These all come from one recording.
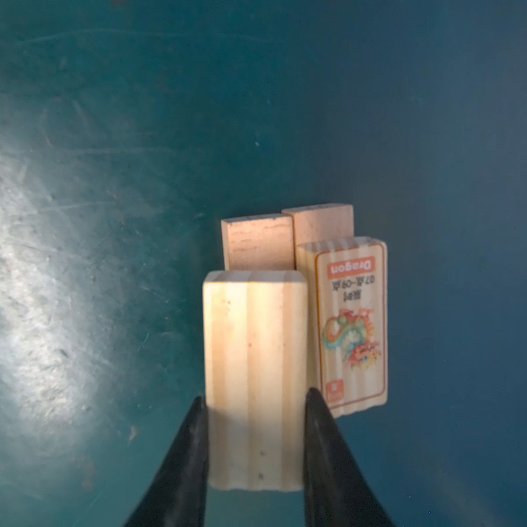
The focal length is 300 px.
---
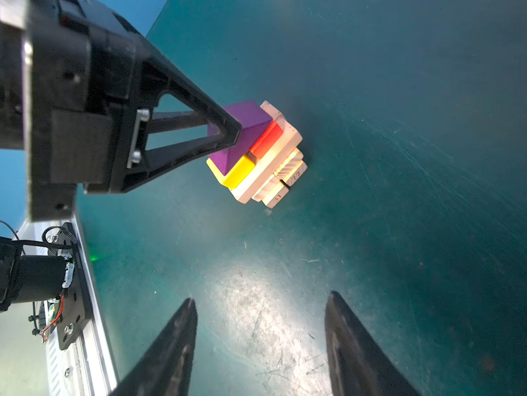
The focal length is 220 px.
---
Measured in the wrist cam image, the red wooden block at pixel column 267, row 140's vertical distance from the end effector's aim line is 0.034 m up.
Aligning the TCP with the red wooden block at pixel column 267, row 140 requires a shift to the right.
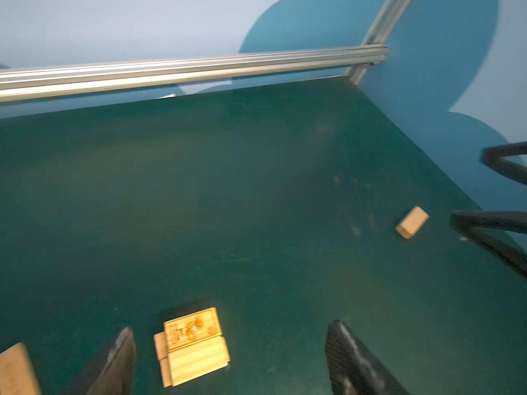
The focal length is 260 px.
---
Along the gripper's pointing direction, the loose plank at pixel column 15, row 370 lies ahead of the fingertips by 0.097 m.
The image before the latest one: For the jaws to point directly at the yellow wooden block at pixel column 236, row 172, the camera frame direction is up.
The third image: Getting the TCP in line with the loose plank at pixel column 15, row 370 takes 0.209 m left and 0.180 m down.
